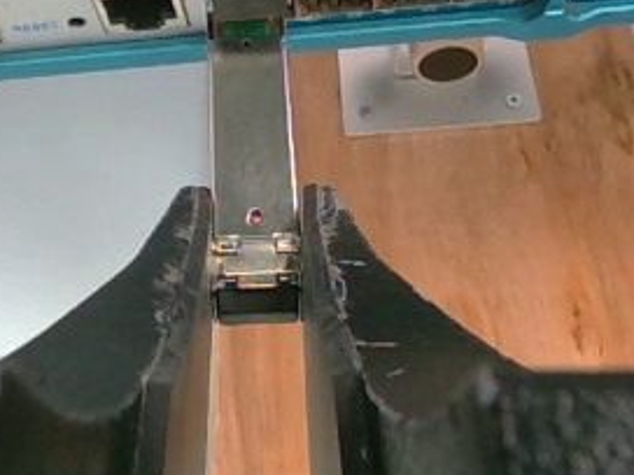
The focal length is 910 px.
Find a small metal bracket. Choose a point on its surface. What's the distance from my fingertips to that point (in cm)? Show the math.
Where the fingertips would meet: at (260, 211), depth ~ 14.9 cm
Small metal bracket: at (255, 245), depth ~ 13.9 cm
Ahead = object depth - fingertip depth = 13.9 - 14.9 = -1.0 cm
Right of the fingertips ~ -0.1 cm
Down from the fingertips ~ 0.4 cm
Straight-line distance = sqrt(ahead**2 + right**2 + down**2) = sqrt((-1.0)**2 + (-0.1)**2 + 0.4**2) = 1.1 cm
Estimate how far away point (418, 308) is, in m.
0.10
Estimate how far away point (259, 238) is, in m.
0.14
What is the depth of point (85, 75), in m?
0.52
